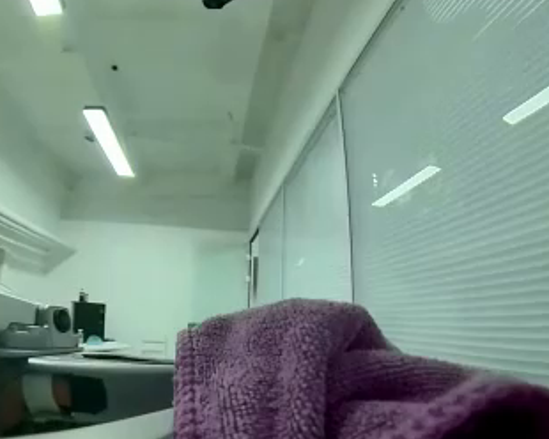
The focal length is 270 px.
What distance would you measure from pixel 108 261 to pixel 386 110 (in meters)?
4.113

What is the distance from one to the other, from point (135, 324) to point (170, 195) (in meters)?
2.072

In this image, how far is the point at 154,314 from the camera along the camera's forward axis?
11.743ft

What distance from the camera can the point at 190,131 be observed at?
3347 mm

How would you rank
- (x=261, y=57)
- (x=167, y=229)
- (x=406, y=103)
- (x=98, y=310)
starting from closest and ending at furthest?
(x=406, y=103), (x=261, y=57), (x=98, y=310), (x=167, y=229)

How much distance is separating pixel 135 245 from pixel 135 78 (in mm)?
2380

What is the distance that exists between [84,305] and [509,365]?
12.471 ft

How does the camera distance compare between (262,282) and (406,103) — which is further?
(262,282)

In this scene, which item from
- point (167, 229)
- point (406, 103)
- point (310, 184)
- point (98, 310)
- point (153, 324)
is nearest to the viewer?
point (406, 103)

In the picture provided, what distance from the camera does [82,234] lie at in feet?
12.131

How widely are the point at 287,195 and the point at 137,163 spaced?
2776mm

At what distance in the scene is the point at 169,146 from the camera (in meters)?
3.577

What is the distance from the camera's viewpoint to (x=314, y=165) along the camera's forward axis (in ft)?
5.691

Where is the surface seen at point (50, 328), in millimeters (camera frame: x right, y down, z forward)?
(-144, 64, 133)

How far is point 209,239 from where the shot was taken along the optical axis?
162.88 inches

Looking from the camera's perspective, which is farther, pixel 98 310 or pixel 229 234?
pixel 229 234

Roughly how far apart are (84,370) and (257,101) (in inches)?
122.66

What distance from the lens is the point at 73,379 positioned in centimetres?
9.6

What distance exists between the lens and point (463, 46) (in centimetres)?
61.1

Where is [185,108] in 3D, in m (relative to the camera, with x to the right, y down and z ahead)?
(-1.014, -1.281, 2.954)

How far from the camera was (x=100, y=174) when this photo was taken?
157.32 inches

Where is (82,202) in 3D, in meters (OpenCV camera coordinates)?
(-3.085, -0.354, 3.847)

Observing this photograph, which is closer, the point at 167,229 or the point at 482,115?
the point at 482,115
